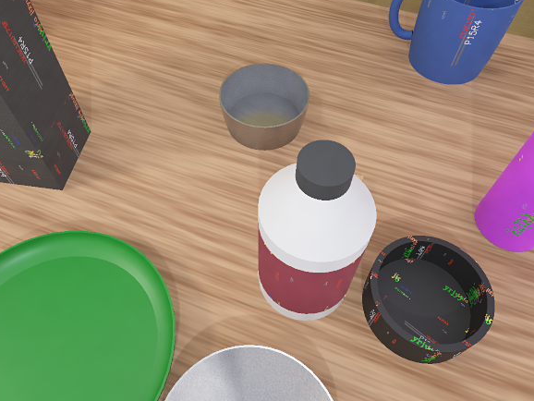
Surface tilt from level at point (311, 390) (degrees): 45
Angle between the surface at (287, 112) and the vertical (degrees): 90
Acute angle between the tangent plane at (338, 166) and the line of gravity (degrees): 90
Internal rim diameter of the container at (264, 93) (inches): 3.2
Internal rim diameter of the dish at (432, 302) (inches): 2.9
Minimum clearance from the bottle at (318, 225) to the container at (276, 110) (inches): 3.5
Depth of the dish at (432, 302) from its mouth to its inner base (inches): 1.1
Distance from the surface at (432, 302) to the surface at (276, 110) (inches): 8.9
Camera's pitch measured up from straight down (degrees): 32
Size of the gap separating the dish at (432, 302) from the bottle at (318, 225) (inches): 0.4
